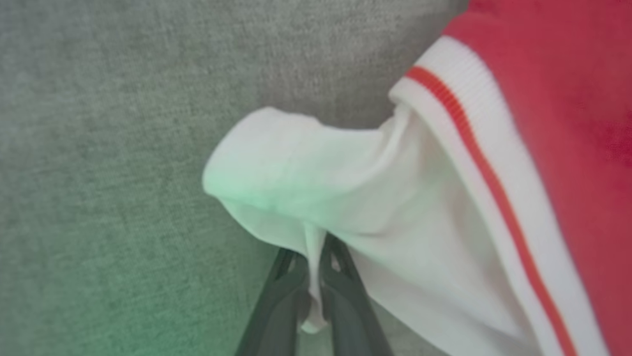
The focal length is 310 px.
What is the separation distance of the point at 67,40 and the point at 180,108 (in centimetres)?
2.9

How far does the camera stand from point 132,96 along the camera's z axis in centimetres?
7.1

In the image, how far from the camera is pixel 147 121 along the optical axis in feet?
0.23

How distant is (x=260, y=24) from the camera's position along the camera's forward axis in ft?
0.24

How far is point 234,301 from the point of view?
0.257 ft

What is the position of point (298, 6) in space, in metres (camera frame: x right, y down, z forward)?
(-0.004, -0.040, 0.073)

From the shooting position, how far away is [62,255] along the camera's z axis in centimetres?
7.2

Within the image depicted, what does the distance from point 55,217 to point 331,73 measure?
0.07 meters

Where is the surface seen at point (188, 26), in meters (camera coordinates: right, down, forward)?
(-0.029, -0.035, 0.071)

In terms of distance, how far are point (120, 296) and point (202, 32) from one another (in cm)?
6.6

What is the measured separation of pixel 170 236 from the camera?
2.94 inches

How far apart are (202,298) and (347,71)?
66 mm

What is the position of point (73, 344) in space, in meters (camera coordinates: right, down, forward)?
(-0.060, 0.041, 0.075)

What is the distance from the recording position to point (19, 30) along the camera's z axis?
0.07 m

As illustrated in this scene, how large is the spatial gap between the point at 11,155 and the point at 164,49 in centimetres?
4.3

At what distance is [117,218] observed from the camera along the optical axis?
0.239ft

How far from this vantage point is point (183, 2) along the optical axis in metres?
0.07
